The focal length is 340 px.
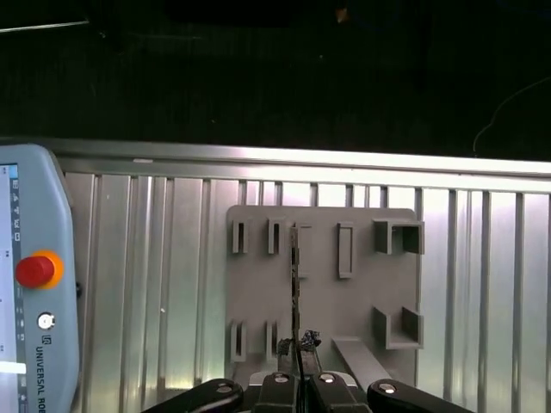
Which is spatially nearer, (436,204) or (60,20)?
(436,204)

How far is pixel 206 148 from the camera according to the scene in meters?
0.374

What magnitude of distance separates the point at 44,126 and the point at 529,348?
1.392 metres

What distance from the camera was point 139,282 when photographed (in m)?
0.369

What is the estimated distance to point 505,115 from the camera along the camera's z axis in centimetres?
121.3

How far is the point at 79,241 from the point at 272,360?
245 mm

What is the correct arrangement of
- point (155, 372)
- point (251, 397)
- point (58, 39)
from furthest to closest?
1. point (58, 39)
2. point (155, 372)
3. point (251, 397)

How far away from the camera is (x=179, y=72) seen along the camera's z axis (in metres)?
1.158

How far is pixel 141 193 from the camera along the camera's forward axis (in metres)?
0.372

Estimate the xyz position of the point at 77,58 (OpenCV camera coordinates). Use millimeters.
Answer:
(-673, -523, 1151)

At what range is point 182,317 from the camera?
0.370 metres

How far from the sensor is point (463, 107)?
1.200 m

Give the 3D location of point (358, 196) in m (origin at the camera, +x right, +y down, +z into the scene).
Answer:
(0.094, -0.016, 0.381)

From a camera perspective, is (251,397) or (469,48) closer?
(251,397)

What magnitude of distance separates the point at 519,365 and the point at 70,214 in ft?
1.679

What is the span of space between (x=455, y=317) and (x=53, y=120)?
129.9 cm

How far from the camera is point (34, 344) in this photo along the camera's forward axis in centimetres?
32.5

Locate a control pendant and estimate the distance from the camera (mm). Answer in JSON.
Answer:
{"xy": [34, 345], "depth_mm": 325}
